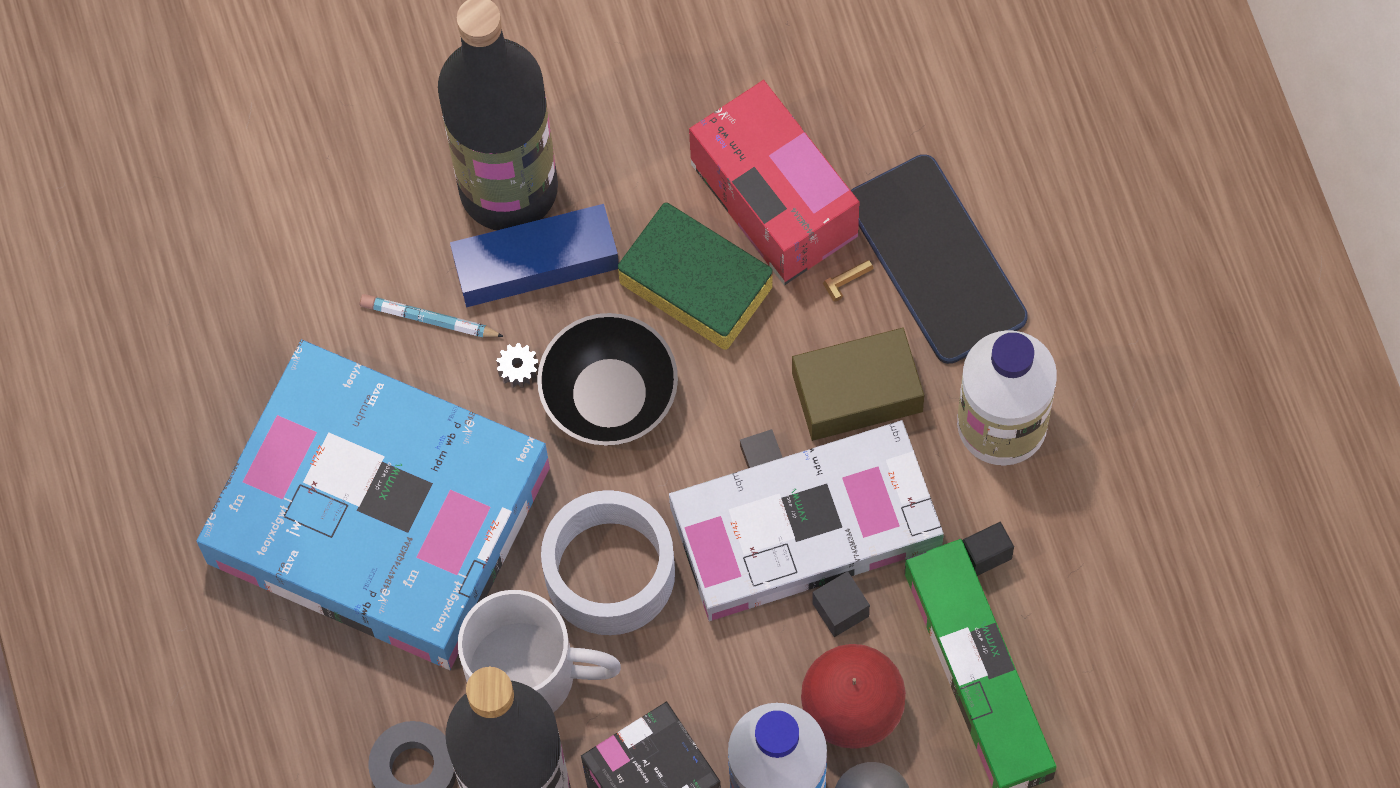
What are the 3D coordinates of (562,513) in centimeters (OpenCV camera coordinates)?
(-10.0, 8.7, 284.2)

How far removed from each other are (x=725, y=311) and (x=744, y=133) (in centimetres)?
13.4

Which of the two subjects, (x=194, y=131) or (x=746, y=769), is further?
(x=194, y=131)

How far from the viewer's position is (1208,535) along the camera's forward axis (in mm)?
2876

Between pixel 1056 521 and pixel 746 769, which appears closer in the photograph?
pixel 746 769

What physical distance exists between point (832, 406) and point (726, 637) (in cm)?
18.7

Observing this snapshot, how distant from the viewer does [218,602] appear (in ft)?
9.43

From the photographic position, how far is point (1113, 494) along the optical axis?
2.89 meters

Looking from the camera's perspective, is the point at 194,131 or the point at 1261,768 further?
the point at 194,131

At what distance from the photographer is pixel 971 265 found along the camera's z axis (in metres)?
2.94

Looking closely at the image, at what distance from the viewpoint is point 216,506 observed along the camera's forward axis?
9.316 feet

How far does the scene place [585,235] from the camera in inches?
115.49

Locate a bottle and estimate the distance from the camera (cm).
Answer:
(497, 123), 278.7 cm

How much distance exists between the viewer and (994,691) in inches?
110.25

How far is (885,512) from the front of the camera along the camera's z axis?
285.1 cm

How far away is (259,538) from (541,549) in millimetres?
204

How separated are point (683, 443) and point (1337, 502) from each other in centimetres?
48.5

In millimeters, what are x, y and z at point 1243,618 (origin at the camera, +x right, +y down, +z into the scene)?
(397, 164, 2854)
